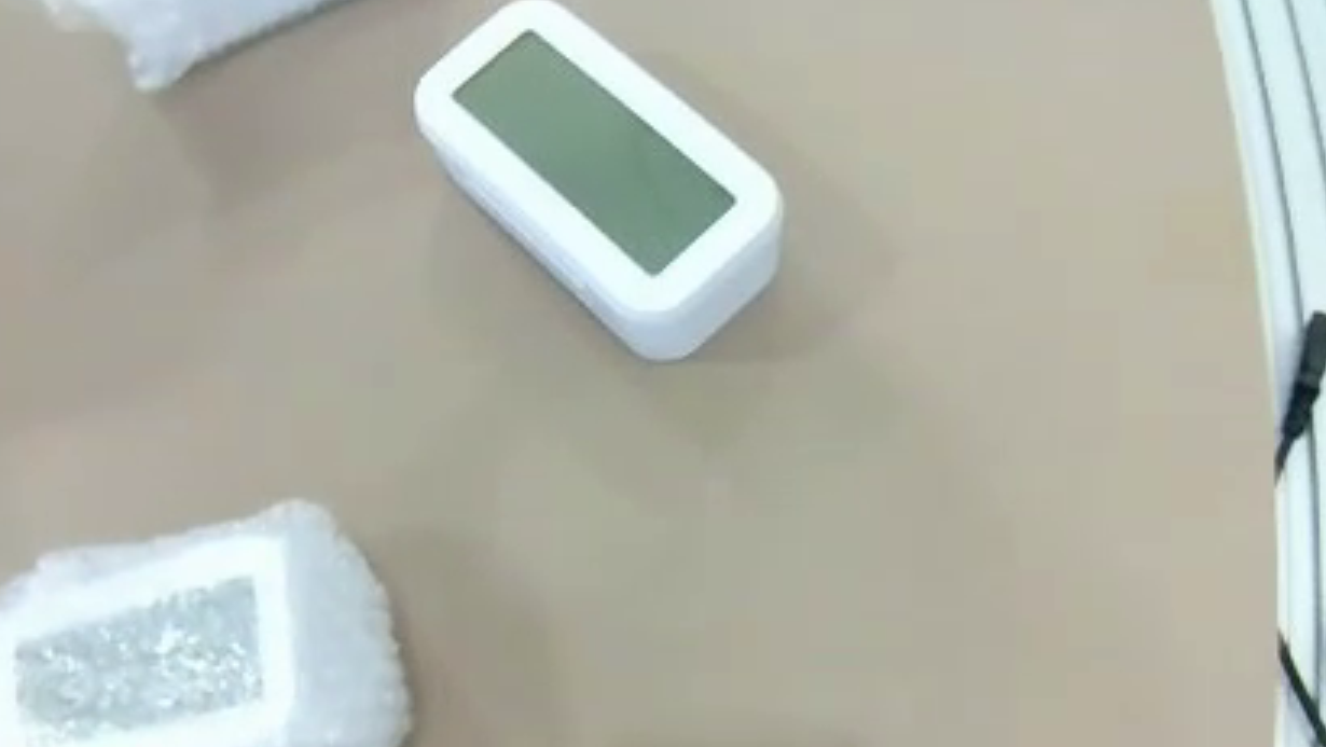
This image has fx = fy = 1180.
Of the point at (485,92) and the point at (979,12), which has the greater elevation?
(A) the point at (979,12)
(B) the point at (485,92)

B

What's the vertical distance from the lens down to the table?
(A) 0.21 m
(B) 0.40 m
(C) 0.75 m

B

